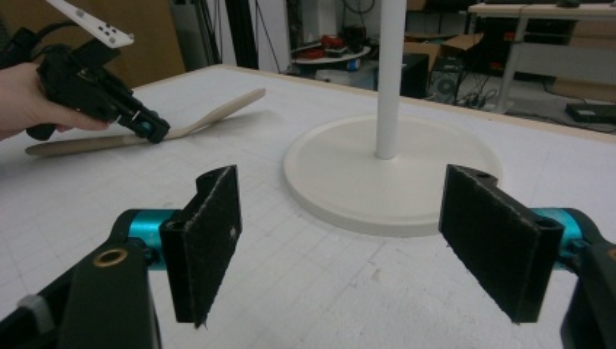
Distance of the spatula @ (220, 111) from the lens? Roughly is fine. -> 43 cm
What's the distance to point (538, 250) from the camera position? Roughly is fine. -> 7 cm
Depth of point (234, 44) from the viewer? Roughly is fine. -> 154 cm
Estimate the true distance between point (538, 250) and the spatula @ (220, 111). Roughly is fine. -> 41 cm
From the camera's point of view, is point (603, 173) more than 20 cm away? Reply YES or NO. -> YES
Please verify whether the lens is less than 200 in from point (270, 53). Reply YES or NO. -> YES
